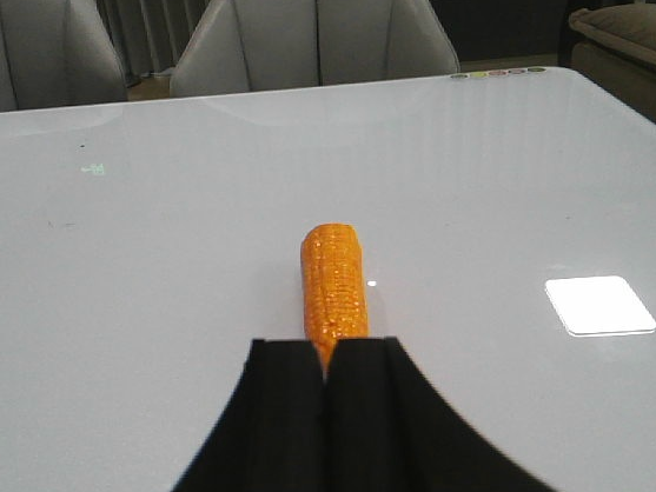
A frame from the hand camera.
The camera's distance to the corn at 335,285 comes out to 36.5 centimeters.
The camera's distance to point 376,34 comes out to 97.1 centimeters.
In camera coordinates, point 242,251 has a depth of 48.4 centimeters.
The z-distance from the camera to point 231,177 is 61.3 centimeters.
